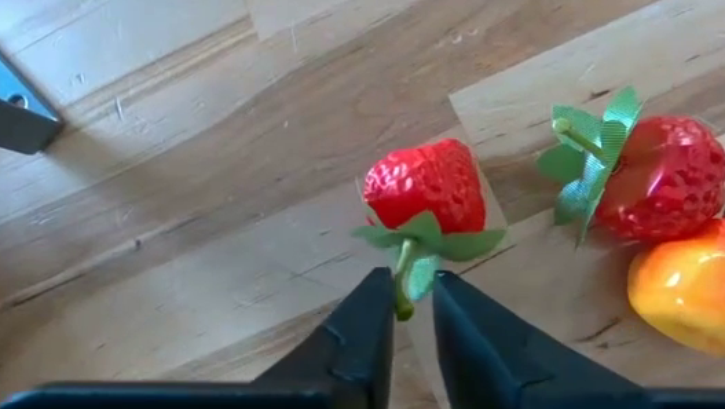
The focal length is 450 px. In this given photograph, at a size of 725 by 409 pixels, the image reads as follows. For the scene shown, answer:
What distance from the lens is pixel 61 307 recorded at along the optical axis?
14.7 centimetres

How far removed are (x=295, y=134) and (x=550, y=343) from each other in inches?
4.00

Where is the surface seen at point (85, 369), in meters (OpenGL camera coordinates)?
(-0.089, -0.053, -0.143)

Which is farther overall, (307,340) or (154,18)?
(154,18)

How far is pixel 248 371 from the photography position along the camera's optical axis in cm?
13.5

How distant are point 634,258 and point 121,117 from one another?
0.16 m

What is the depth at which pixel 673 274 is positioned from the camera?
10.0 cm

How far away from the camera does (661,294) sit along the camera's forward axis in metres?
0.10

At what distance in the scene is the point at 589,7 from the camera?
0.442 ft

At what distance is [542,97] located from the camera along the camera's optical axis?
13.3 centimetres

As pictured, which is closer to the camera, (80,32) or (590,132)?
(590,132)

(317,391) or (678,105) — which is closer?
(317,391)

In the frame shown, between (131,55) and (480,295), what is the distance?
14.2 centimetres

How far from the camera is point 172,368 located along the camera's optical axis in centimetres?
13.9

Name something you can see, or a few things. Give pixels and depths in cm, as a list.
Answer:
- strawberry (425, 186): 10.7 cm

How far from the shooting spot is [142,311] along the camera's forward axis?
0.14 meters

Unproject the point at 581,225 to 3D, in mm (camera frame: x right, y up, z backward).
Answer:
(63, -6, -127)
